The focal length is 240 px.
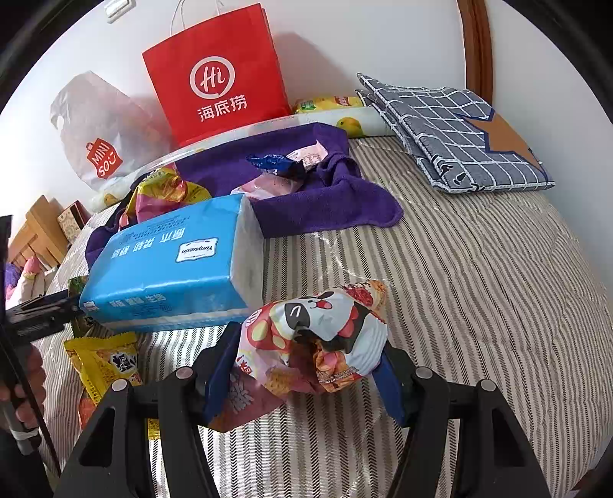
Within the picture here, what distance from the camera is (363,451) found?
9.5cm

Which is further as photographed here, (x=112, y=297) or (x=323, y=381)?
(x=112, y=297)

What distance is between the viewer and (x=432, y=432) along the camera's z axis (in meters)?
0.05

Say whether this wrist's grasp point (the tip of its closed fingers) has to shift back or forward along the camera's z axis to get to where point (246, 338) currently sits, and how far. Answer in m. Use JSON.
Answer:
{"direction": "back", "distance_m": 0.042}

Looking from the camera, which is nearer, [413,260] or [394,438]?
[394,438]

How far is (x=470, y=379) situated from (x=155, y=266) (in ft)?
0.69

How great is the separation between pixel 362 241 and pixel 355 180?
0.05 m

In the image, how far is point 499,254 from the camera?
0.516 ft

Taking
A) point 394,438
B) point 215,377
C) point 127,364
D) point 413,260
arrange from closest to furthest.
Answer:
1. point 215,377
2. point 394,438
3. point 127,364
4. point 413,260

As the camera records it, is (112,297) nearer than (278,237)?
Yes

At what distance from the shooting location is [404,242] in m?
0.18

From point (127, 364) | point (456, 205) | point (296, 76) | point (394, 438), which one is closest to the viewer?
point (394, 438)

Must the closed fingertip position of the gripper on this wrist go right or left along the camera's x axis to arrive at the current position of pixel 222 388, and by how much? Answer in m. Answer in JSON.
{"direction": "left", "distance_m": 0.032}

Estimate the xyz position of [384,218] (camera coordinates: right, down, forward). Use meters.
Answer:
(0.073, -0.042, 0.198)

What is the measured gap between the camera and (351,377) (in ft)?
0.27

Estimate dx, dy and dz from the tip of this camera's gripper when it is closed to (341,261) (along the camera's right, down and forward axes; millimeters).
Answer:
(30, -40, 55)

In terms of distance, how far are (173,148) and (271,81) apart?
254mm

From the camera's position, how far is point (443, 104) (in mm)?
300

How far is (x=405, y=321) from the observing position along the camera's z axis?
0.465 ft

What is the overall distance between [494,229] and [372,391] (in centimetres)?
19.5

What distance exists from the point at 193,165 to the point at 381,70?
445 mm

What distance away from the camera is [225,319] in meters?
0.15

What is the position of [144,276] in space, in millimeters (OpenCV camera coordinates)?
(-102, 6, 127)

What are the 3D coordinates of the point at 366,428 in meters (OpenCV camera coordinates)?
(0.035, 0.090, 0.104)

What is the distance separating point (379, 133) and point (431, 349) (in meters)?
0.34

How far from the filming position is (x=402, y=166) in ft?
0.88

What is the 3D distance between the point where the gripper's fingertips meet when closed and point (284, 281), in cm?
5.9
